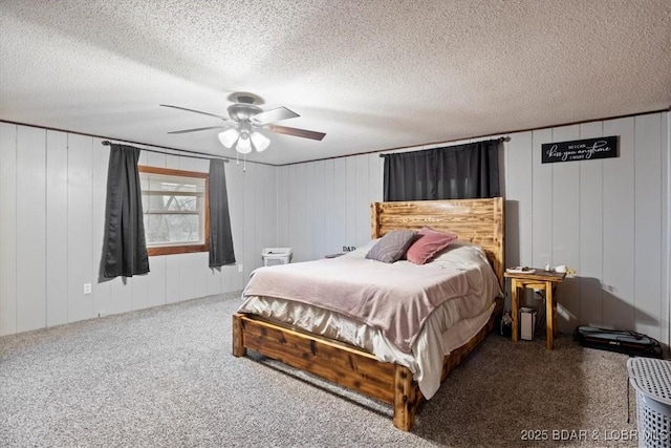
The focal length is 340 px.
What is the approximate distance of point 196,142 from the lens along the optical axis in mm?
4371

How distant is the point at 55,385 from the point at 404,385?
2.49m

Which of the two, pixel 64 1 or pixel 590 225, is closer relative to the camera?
pixel 64 1

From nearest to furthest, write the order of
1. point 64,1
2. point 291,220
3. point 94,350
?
point 64,1
point 94,350
point 291,220

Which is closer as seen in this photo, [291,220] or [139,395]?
[139,395]

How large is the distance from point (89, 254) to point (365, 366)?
147 inches

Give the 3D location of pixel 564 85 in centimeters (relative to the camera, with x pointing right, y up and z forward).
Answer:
(172, 104, 253)

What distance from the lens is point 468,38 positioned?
1.88 meters

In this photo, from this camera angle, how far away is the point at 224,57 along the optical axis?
2072 millimetres

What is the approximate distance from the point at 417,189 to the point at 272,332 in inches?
110

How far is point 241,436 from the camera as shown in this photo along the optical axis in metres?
1.89

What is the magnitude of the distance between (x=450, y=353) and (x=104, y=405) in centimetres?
233

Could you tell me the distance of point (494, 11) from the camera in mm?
1633

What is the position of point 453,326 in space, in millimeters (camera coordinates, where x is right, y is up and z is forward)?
(853, -743, 2441)

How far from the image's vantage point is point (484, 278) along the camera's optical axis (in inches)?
127

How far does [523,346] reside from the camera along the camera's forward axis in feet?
10.5

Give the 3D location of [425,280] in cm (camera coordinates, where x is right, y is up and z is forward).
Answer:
(64, -41, 242)

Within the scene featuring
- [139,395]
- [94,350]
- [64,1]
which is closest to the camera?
[64,1]

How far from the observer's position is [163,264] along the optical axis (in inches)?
185

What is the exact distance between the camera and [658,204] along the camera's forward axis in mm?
3176

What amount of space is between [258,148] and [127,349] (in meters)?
2.21

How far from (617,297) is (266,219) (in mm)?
4944

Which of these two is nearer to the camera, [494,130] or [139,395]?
[139,395]
